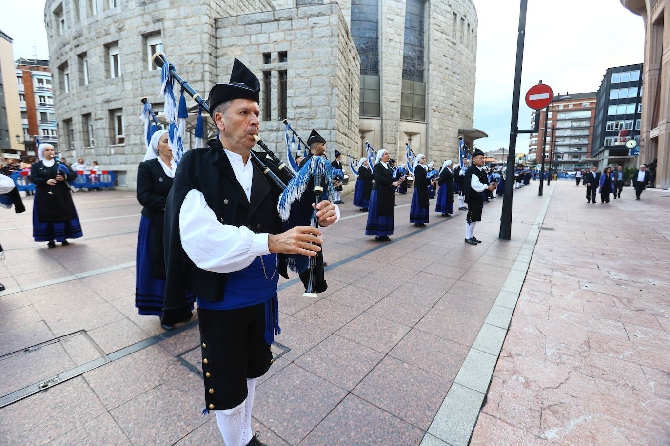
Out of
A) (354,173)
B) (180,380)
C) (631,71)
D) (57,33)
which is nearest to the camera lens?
(180,380)

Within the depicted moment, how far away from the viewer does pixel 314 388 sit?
7.71 ft

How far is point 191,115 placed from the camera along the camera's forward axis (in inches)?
585

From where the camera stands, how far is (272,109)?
14.7m

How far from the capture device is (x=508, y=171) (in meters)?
7.26

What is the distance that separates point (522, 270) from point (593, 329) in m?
2.01

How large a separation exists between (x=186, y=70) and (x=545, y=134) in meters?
21.5

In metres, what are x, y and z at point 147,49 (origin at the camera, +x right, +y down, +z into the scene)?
(-9.67, -8.97, 16.55)

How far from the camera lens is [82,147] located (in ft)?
66.1

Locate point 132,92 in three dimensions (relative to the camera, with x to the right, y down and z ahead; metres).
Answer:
(-10.65, -6.85, 16.86)

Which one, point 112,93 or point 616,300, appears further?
point 112,93

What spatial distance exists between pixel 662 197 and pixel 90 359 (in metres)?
26.7

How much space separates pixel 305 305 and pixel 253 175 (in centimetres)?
244

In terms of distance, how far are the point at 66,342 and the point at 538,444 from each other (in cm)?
377

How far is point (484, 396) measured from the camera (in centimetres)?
232

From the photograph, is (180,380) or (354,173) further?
(354,173)

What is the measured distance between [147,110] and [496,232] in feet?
26.4

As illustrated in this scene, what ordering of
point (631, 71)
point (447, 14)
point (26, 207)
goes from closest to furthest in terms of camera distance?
1. point (26, 207)
2. point (447, 14)
3. point (631, 71)

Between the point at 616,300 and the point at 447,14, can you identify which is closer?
the point at 616,300

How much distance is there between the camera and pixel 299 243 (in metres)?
1.33

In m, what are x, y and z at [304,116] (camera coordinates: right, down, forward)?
(-1.37, -4.72, 14.23)

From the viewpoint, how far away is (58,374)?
2.46 metres

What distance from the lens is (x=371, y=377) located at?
8.20 ft
